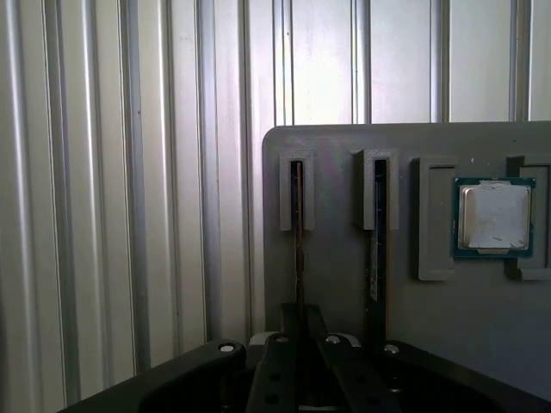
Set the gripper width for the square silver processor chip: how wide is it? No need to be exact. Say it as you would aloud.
Three centimetres.

